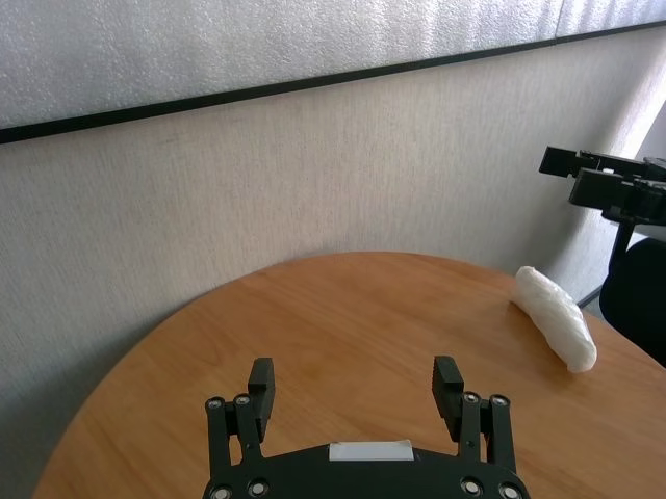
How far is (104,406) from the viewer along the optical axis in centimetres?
39.9

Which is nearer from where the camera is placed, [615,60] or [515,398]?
[515,398]

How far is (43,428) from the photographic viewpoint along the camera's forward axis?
19.40 inches

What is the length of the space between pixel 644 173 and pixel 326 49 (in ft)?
1.135

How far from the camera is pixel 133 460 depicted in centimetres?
35.3

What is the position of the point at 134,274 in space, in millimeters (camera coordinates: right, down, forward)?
(-227, 25, 477)

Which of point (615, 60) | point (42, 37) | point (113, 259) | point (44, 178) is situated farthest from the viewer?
point (615, 60)

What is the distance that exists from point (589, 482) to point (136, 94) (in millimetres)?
512

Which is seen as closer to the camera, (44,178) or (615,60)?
(44,178)

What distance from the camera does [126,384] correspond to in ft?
1.383

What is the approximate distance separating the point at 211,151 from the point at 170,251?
13.0 centimetres

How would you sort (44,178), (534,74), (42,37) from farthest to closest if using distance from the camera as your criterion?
(534,74), (44,178), (42,37)

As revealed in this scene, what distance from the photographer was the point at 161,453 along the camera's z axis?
35.7cm

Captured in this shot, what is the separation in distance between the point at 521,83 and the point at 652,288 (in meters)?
0.644

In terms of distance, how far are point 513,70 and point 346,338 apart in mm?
576

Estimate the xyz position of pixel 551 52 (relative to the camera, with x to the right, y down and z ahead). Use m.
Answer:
(0.415, -0.376, 0.754)

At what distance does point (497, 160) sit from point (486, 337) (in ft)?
1.590

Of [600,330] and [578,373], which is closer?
[578,373]

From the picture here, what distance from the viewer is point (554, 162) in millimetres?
274

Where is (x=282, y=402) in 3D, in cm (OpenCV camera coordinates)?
(-4.4, 14.5, 39.7)

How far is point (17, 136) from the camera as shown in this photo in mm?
335

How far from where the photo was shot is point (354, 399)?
0.397m

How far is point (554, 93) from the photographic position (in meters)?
0.824
